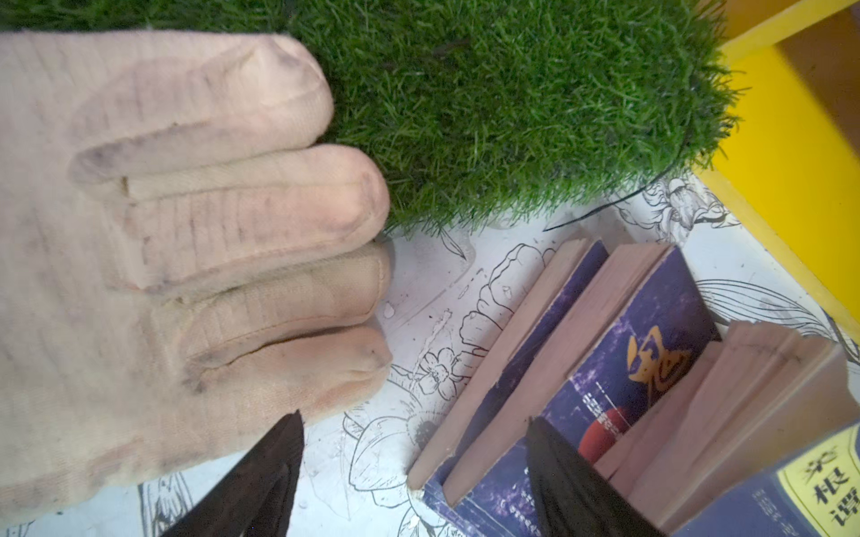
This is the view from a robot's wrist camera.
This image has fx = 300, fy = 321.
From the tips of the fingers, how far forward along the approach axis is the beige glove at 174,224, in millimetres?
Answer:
29
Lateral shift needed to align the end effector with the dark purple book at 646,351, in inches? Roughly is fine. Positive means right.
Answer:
4
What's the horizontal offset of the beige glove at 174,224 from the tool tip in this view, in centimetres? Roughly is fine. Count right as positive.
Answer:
-7
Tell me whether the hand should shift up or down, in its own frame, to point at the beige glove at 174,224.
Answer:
up
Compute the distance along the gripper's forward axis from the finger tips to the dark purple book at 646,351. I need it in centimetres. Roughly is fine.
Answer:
5
